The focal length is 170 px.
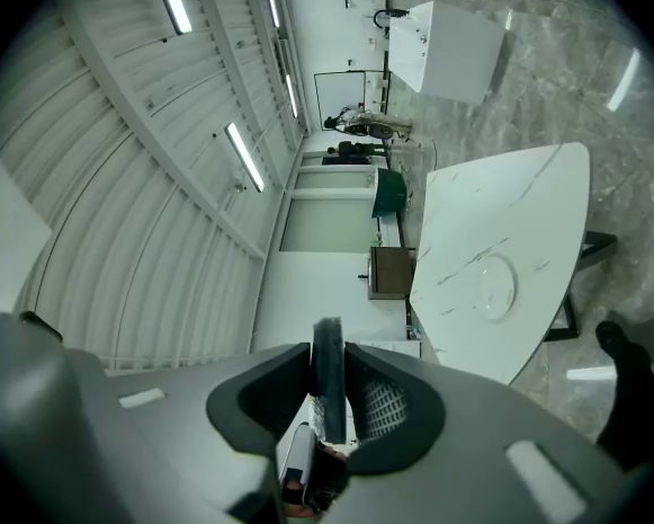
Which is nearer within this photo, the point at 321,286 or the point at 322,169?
the point at 321,286

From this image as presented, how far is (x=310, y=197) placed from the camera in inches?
170.41

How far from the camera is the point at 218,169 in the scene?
2.08 metres

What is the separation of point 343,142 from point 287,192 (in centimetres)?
213.6

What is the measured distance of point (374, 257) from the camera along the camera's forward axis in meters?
2.71

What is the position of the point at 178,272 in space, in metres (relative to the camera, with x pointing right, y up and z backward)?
(-1.702, -0.113, -1.598)

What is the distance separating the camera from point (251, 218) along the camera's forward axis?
3.14 meters

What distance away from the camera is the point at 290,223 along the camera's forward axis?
4.13m

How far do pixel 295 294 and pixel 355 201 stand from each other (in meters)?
2.74

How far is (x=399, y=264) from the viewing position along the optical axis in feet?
8.61

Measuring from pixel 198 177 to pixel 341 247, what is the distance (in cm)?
284.8

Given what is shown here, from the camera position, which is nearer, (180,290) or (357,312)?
(180,290)

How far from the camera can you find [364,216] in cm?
394.0

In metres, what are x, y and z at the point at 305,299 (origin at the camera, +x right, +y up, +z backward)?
(-0.401, -0.693, -3.117)

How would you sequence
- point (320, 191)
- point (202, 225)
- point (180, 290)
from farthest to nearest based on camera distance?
point (320, 191)
point (202, 225)
point (180, 290)

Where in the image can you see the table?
[526,191]

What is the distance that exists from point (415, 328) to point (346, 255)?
1.85 metres

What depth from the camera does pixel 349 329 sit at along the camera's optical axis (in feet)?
9.19
